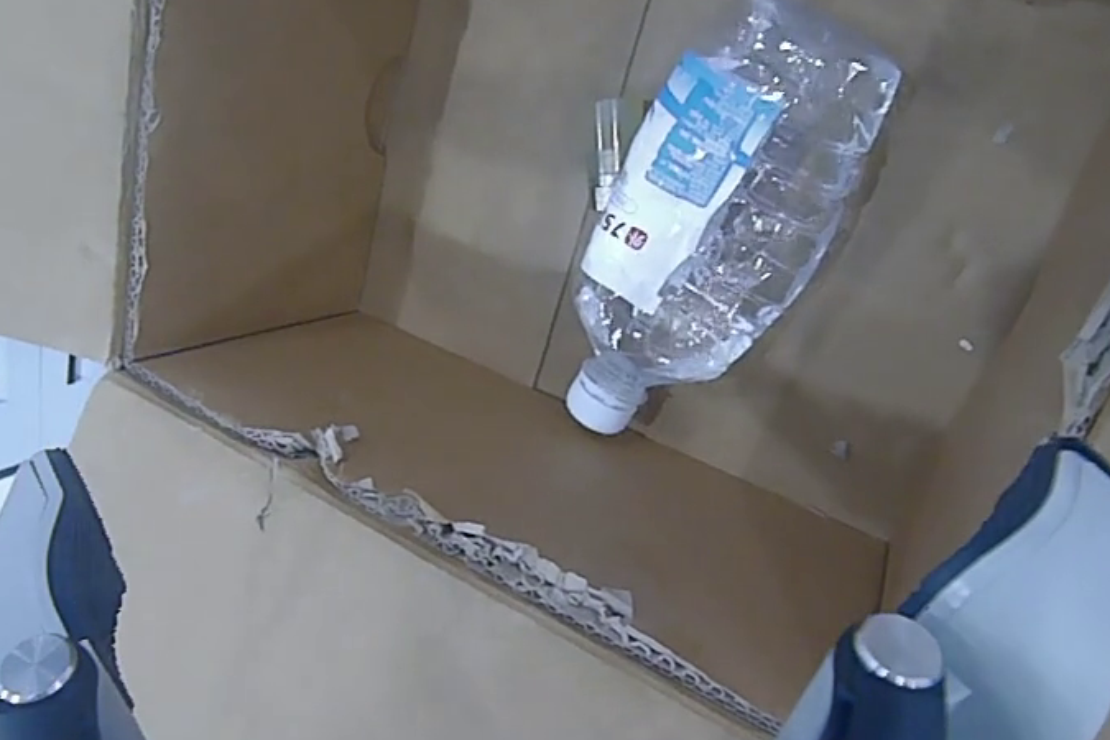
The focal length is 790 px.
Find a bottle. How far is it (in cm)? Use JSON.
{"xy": [737, 188], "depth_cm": 29.3}
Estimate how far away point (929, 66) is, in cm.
28.7
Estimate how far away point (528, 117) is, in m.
0.375
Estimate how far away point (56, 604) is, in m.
0.094
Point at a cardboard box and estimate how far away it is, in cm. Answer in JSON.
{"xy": [232, 13], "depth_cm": 29.9}
